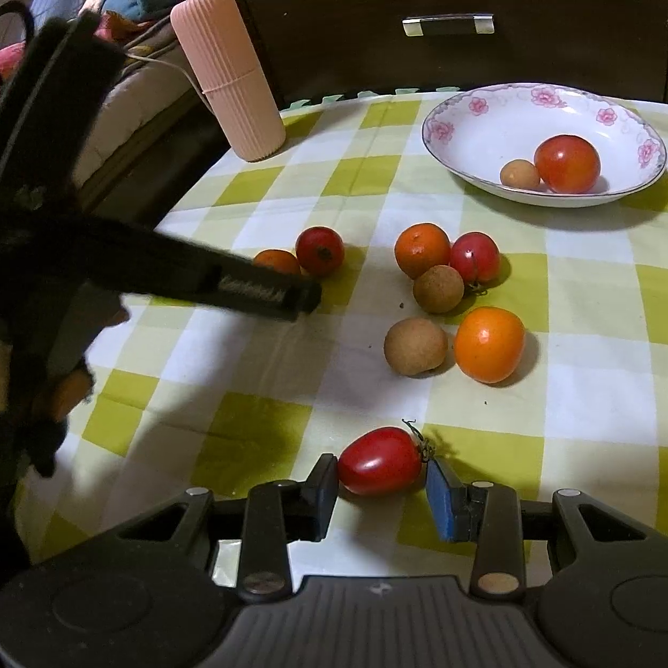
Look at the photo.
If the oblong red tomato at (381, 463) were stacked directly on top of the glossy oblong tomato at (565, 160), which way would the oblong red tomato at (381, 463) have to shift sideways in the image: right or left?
right

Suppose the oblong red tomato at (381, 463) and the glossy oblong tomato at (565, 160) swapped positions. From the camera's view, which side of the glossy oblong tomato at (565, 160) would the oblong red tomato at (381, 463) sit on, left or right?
right

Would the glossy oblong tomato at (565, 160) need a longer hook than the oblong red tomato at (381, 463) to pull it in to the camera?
yes

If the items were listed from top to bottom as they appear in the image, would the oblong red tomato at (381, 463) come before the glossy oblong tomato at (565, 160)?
no

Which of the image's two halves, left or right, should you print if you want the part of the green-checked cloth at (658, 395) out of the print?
left

